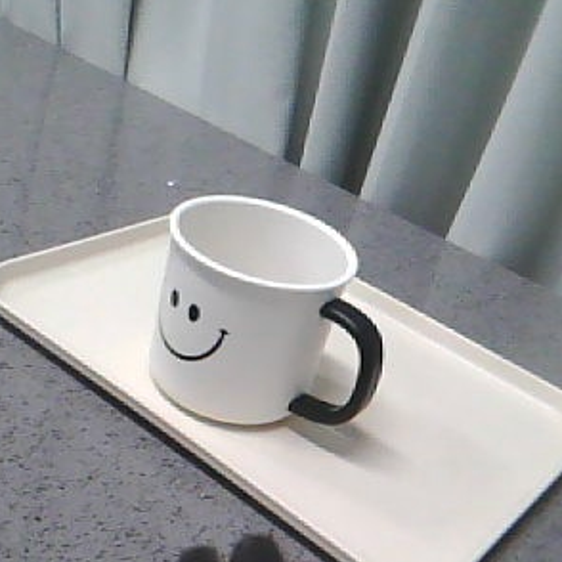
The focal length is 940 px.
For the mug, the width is 10.5 cm.
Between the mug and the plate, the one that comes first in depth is the mug.
